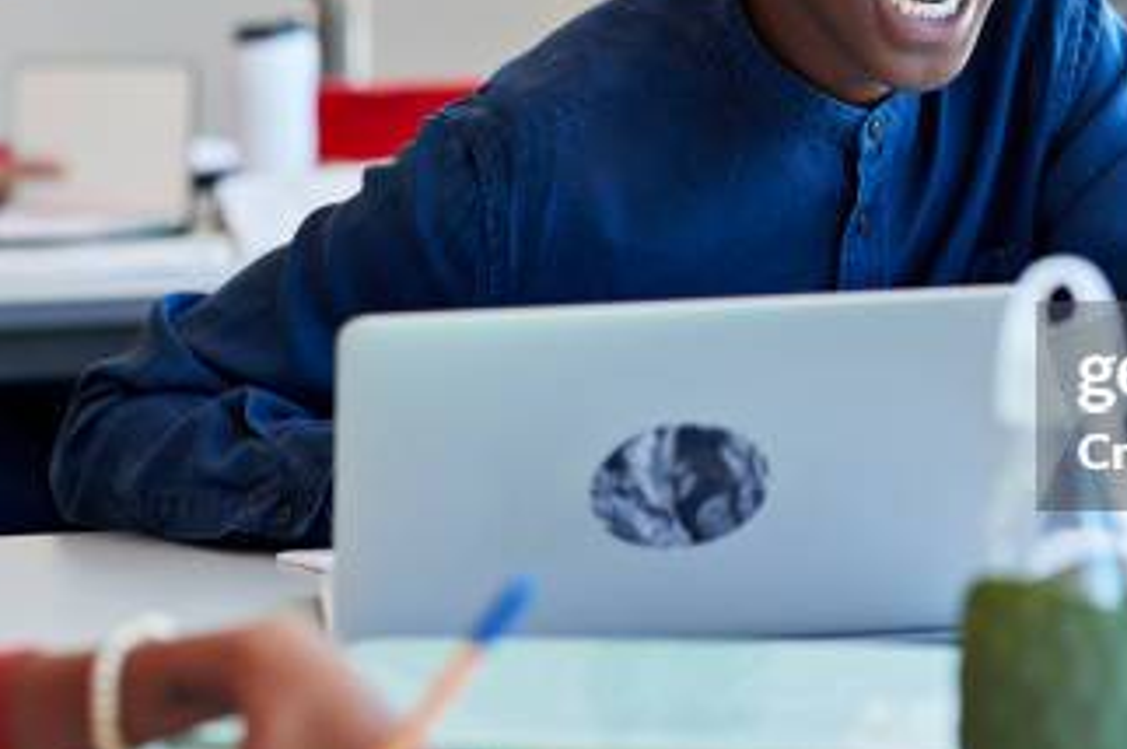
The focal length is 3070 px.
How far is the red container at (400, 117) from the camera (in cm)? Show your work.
Edge pixels: (319, 90), (476, 86)
Real span: about 19.0 cm
Apparent span = sqrt((476 - 319)^2 + (90 - 86)^2) = 157 px
Depth = focal length * real span / apparent span = 3070 * 19.0 / 157 = 371.5 cm
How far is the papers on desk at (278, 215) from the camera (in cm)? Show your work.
Edge pixels: (229, 240), (365, 165)
Real span: about 17.3 cm
Apparent span = sqrt((365 - 229)^2 + (240 - 165)^2) = 155 px
Depth = focal length * real span / apparent span = 3070 * 17.3 / 155 = 342.7 cm
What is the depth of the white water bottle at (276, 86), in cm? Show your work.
Edge pixels: (274, 19), (282, 172)
Real span: about 18.5 cm
Apparent span = sqrt((282 - 274)^2 + (172 - 19)^2) = 153 px
Depth = focal length * real span / apparent span = 3070 * 18.5 / 153 = 371.2 cm
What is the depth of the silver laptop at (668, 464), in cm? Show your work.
Edge pixels: (336, 464), (996, 464)
Real span: about 29.4 cm
Apparent span = 996 - 336 = 660 px
Depth = focal length * real span / apparent span = 3070 * 29.4 / 660 = 136.8 cm
